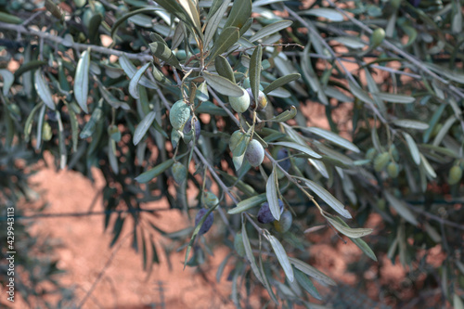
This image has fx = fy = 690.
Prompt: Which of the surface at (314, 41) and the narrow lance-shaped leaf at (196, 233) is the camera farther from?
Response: surface at (314, 41)

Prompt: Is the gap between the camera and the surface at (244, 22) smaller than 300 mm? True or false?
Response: false

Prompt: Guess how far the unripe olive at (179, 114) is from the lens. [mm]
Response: 469

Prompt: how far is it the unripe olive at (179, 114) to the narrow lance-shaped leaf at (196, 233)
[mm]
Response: 105

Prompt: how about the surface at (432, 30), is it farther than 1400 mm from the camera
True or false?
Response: false

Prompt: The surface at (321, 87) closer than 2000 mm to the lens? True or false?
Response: true

